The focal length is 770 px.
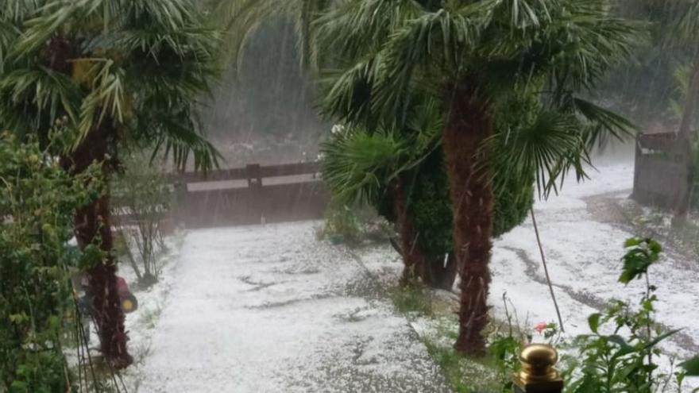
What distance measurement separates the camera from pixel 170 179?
27.7 ft

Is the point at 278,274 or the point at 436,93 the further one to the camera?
the point at 278,274

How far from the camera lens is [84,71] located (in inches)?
186

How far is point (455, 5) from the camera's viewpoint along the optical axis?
4.37m

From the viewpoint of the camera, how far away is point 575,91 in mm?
4637

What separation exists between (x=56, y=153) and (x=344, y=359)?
232 cm

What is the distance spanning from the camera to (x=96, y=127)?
491 centimetres

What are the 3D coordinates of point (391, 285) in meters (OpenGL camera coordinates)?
(0.39, -0.83, -7.19)

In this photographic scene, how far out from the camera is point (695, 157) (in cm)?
728

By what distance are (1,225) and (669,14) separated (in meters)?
5.52

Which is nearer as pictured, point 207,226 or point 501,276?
point 501,276

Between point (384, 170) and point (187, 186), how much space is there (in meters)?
4.02

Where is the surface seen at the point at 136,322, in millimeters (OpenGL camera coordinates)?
(-1715, -1015, -6227)

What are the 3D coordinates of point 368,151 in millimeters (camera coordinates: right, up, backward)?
(160, 371, -6352)

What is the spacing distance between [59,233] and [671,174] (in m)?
6.06

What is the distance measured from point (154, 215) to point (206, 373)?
3.43 meters

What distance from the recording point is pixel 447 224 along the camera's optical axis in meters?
6.65

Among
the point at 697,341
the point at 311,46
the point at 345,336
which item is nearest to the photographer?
the point at 697,341

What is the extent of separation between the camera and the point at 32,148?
3002 mm

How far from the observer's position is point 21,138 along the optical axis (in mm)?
4535

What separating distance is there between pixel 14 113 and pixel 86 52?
0.62m

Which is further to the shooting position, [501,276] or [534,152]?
[501,276]

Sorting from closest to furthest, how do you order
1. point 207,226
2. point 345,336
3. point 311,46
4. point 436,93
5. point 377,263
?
point 436,93
point 345,336
point 311,46
point 377,263
point 207,226
